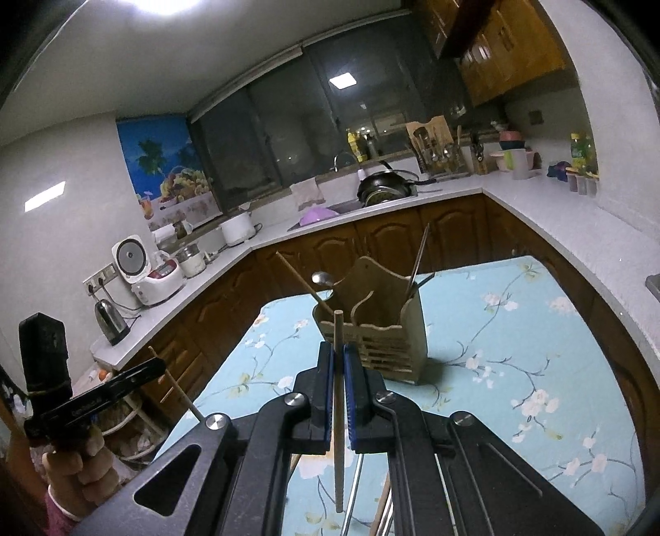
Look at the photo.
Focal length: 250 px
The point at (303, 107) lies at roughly 158 cm from the camera.
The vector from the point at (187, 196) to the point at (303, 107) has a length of 117 cm.
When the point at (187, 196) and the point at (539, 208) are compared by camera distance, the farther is the point at (187, 196).
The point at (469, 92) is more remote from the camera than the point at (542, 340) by 85 cm.
